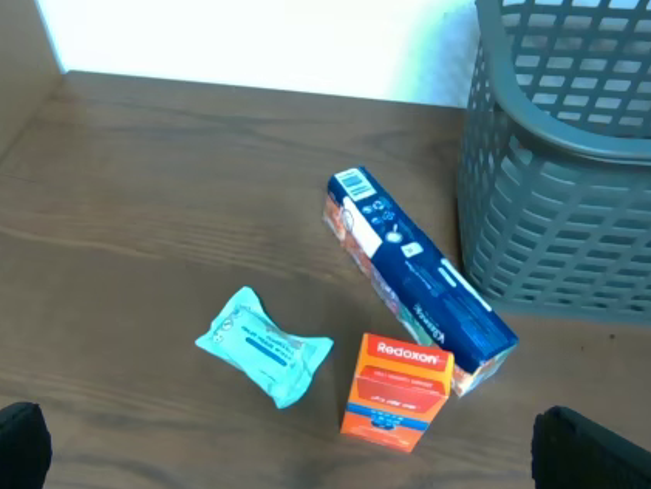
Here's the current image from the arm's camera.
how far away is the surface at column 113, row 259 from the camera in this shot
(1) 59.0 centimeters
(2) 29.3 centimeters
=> 1
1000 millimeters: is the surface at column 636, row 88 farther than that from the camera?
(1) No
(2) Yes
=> 1
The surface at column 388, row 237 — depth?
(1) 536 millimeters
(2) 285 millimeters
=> 1
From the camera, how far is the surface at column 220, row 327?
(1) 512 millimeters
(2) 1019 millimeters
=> 1
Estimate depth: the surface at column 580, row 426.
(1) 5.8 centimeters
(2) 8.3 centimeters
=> 2
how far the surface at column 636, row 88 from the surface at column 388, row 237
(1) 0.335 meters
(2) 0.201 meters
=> 1
